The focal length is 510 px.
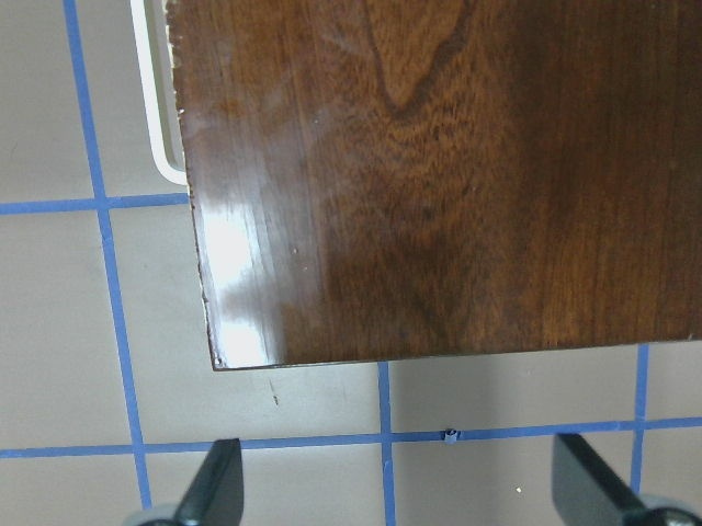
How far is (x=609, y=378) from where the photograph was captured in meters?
0.477

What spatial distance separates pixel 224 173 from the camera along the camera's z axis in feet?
0.757

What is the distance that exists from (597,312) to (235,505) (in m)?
0.188

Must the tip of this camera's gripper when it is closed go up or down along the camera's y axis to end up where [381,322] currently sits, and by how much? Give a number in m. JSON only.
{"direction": "up", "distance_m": 0.030}

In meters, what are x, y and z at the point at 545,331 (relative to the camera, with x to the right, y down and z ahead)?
(0.092, 0.032, 0.245)

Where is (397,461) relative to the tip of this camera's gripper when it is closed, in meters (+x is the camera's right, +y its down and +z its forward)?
(0.030, 0.134, 0.335)

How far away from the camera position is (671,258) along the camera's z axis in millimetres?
241

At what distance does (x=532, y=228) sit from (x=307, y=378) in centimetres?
30.1

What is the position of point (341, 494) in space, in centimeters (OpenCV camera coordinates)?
(-1.2, 22.7, 50.3)

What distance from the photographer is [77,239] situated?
1.492 ft

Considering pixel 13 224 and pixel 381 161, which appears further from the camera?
pixel 13 224

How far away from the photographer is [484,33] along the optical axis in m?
0.218

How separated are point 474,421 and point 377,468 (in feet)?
0.344

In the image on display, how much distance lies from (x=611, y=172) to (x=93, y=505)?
21.65 inches

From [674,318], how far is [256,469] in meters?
0.397

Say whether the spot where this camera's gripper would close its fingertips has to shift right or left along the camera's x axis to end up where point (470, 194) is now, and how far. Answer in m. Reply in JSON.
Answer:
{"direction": "right", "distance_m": 0.040}

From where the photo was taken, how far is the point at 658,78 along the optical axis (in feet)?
0.731

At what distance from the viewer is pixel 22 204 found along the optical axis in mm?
449

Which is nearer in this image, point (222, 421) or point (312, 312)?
point (312, 312)

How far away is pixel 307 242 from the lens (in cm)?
23.7

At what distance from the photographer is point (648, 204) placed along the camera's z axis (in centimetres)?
23.5

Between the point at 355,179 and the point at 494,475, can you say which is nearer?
the point at 355,179

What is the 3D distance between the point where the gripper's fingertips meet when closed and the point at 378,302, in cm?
9.1

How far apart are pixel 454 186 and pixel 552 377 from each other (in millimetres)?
315

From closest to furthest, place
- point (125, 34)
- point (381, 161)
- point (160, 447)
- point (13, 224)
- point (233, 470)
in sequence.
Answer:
point (233, 470) < point (381, 161) < point (125, 34) < point (13, 224) < point (160, 447)

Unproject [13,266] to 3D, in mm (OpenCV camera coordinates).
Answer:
(-309, 2, 461)

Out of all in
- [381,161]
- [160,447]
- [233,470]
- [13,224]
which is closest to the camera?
[233,470]
